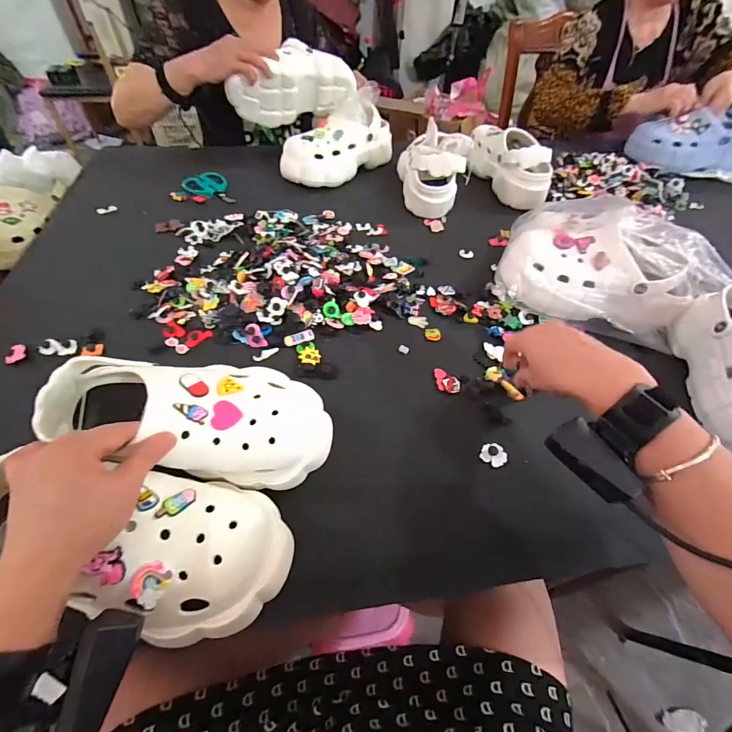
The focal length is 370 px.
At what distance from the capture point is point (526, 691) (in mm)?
429

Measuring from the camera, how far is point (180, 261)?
60.9cm

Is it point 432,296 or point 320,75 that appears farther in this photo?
point 320,75

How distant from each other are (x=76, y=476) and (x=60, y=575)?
0.061 metres

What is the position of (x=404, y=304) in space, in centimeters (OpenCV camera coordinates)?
(5.9, -9.2, 55.9)

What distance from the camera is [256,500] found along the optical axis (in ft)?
1.078

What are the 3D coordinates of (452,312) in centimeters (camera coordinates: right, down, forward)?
(13.0, -8.1, 55.8)

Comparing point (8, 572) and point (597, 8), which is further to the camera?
point (597, 8)

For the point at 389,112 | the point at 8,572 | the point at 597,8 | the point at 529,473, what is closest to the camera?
the point at 8,572

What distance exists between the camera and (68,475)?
0.851 feet

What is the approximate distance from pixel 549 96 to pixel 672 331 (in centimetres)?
79.9

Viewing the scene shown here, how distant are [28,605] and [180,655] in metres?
0.425

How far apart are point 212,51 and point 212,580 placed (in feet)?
2.701

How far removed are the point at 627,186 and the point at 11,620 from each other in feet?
3.553

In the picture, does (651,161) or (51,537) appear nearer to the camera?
(51,537)

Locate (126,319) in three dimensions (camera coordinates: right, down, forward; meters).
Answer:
(-0.350, -0.069, 0.541)

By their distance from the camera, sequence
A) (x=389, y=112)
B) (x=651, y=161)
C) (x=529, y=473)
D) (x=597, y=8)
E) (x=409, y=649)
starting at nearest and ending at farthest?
(x=529, y=473), (x=409, y=649), (x=651, y=161), (x=597, y=8), (x=389, y=112)

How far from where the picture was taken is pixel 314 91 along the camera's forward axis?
0.754 metres

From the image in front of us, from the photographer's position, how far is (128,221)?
2.230 feet

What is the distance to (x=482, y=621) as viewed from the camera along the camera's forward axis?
1.696ft

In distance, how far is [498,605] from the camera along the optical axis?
0.516 metres

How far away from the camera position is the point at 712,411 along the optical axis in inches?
17.30

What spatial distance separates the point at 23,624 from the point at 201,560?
0.100m
